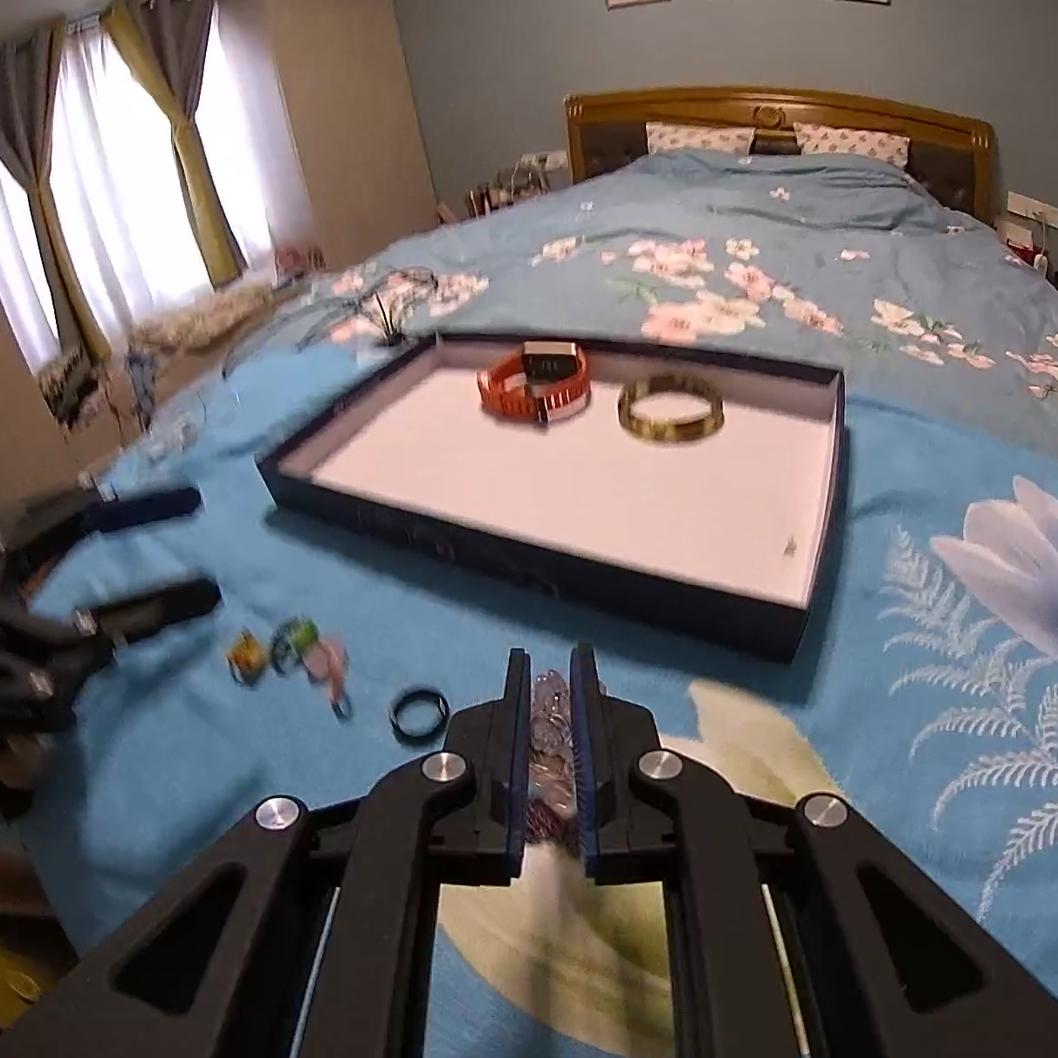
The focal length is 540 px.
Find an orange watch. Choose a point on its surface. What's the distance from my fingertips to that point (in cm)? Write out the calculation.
Where the fingertips would meet: at (550, 681), depth ~ 12.9 cm
Orange watch: at (554, 395), depth ~ 31.3 cm
Ahead = object depth - fingertip depth = 31.3 - 12.9 = 18.4 cm
Right of the fingertips ~ 0.4 cm
Down from the fingertips ~ -11.9 cm
Distance = sqrt(ahead**2 + right**2 + down**2) = sqrt(18.4**2 + 0.4**2 + (-11.9)**2) = 21.9 cm
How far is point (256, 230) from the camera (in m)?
2.135
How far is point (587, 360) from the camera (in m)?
0.346
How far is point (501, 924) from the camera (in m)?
0.126
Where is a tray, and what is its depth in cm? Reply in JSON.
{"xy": [700, 537], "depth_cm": 23.1}
